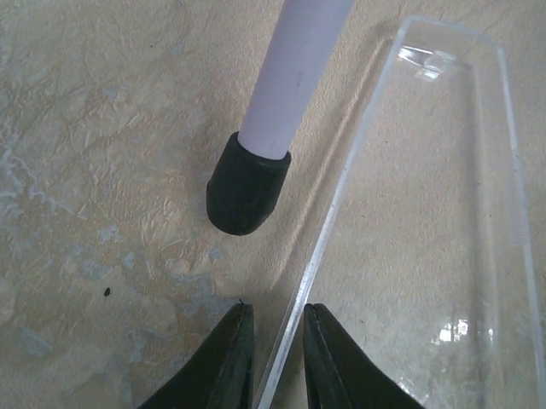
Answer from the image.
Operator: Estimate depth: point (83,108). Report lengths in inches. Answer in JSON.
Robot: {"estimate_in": 4.1}
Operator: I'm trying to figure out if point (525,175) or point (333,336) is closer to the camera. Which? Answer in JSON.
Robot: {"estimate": "point (333,336)"}
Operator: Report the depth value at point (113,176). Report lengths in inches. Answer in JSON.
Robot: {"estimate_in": 4.0}
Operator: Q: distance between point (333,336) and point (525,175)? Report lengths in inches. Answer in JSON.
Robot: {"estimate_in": 4.2}
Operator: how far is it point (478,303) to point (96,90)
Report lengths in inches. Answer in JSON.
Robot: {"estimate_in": 5.7}
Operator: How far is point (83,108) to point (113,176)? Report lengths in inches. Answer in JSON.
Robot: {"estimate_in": 1.0}
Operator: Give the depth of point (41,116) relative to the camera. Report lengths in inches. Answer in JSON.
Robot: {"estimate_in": 4.0}
